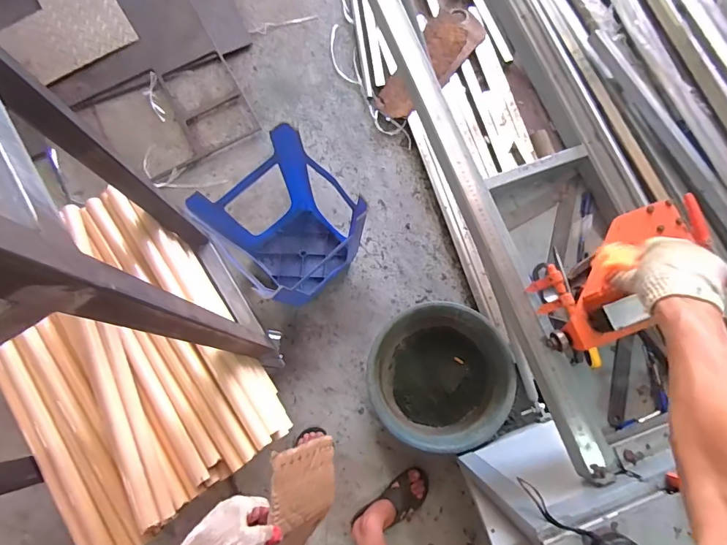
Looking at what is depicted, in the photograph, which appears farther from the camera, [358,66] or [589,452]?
[358,66]

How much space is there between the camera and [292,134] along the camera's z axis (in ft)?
3.56

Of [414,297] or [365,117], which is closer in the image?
[414,297]

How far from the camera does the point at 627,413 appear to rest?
747 millimetres

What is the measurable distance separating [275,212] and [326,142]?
1.010 ft

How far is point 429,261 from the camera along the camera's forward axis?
1.41 metres

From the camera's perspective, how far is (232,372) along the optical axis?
0.79 meters

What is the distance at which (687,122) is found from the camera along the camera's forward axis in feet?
4.31

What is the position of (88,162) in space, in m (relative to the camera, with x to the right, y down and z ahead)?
(-0.398, -0.159, 0.633)

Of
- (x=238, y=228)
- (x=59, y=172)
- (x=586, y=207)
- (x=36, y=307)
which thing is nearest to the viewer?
(x=36, y=307)

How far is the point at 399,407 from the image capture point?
1316mm

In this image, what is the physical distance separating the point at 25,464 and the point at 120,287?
52.4cm

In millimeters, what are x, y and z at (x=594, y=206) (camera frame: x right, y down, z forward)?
(437, -125, 827)

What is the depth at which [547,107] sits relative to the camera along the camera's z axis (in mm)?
1430

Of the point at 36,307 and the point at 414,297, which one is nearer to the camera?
the point at 36,307

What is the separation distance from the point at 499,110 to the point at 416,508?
50.63 inches

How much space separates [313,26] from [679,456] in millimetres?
1701

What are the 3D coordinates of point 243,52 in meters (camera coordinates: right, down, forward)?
(-0.439, -0.805, 1.600)

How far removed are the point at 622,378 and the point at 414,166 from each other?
0.96 meters

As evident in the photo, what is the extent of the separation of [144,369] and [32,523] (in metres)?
0.84

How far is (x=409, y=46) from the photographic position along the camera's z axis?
862mm

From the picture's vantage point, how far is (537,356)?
0.74 m

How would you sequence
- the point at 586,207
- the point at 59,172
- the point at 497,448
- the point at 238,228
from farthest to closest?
the point at 59,172 → the point at 238,228 → the point at 497,448 → the point at 586,207
